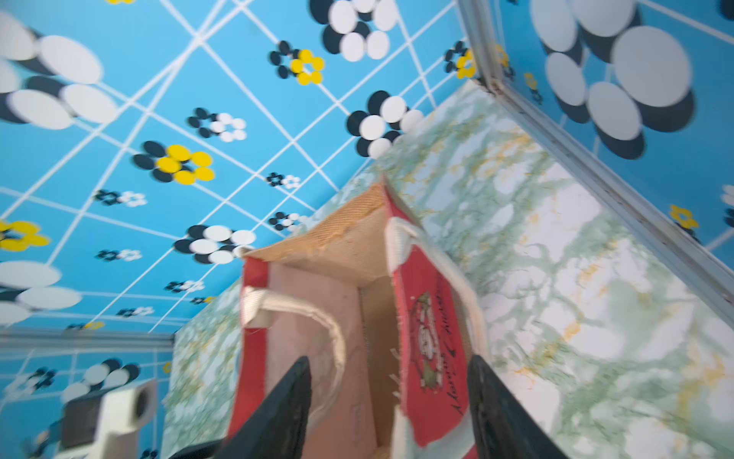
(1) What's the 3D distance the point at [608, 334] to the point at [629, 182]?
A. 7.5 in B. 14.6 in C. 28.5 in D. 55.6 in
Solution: A
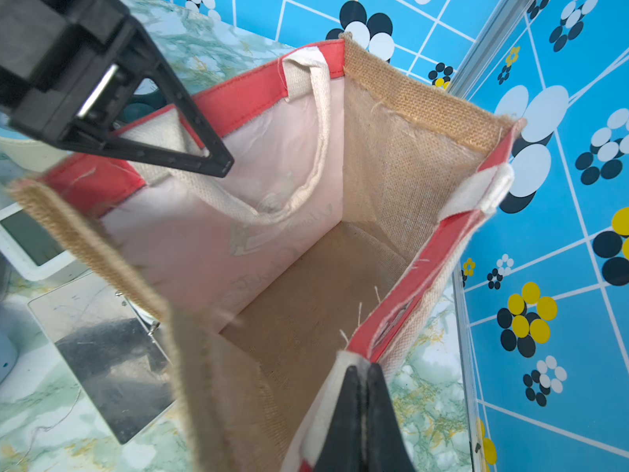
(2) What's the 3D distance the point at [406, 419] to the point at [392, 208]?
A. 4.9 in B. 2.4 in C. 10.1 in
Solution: C
